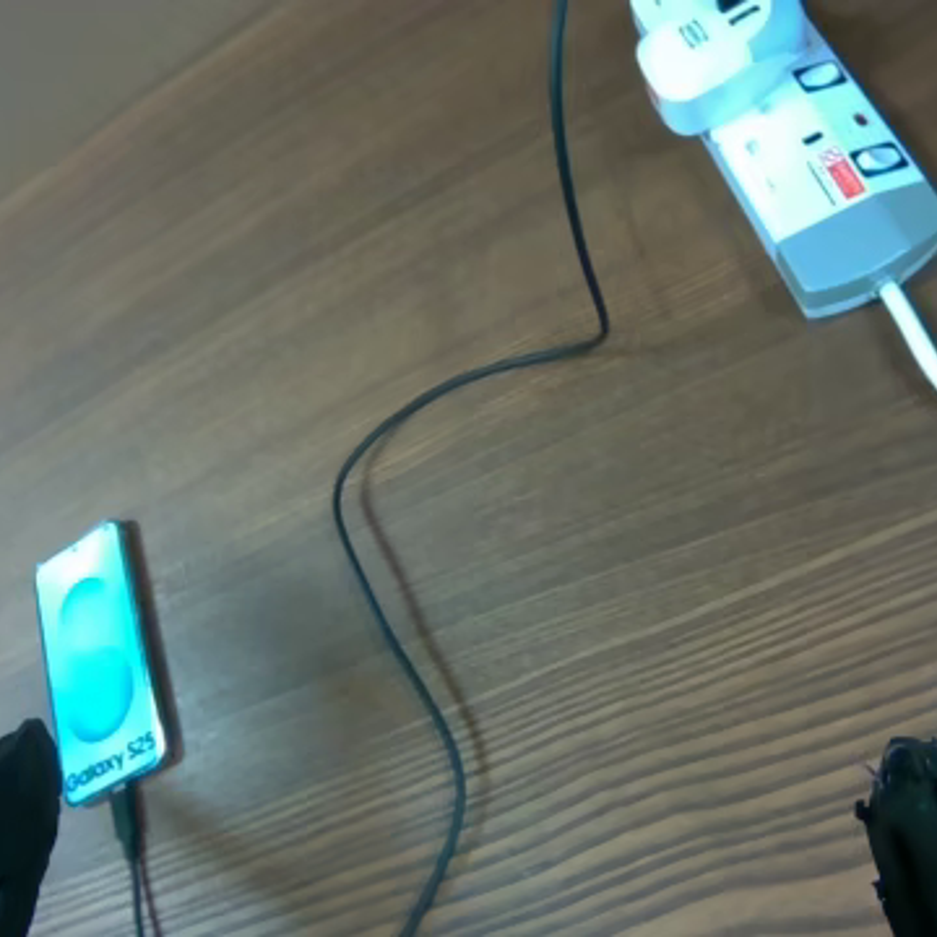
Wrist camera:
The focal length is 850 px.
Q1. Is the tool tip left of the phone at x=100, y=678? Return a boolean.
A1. False

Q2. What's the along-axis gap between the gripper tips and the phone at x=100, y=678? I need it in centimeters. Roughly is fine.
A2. 29 centimeters more.

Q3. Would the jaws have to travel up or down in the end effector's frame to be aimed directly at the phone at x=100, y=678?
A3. Shift down.

